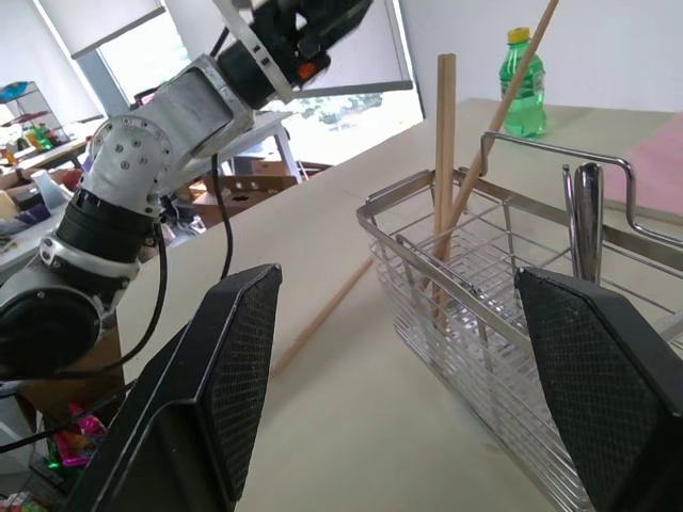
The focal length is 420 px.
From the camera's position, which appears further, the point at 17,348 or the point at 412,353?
the point at 412,353

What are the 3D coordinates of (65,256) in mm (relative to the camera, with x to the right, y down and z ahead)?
(-179, 1, 277)

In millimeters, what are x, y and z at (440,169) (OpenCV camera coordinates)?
(79, -65, 318)

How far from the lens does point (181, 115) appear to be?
29.1 cm

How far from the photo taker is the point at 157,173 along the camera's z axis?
11.49 inches

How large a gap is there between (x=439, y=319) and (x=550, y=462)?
104 mm

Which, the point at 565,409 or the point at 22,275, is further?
the point at 22,275

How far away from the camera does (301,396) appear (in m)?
0.369

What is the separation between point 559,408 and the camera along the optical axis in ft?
0.263

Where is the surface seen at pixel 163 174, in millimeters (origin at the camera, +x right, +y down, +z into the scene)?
(-121, -57, 296)

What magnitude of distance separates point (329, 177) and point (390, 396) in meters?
0.509

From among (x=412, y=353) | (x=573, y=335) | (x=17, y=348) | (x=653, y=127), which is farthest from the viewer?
(x=653, y=127)

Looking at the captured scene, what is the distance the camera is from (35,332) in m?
0.260

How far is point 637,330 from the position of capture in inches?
2.60

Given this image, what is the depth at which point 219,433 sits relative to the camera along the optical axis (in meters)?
0.062

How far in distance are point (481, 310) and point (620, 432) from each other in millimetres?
146

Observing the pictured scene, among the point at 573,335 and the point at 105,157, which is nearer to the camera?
the point at 573,335

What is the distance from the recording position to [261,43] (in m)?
0.278

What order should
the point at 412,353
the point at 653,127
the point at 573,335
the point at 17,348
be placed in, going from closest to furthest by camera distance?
the point at 573,335
the point at 17,348
the point at 412,353
the point at 653,127

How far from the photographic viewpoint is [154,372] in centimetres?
6.2

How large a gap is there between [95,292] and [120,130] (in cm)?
11.2

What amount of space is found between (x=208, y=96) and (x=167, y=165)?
0.186ft

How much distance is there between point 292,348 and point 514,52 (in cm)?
54.5
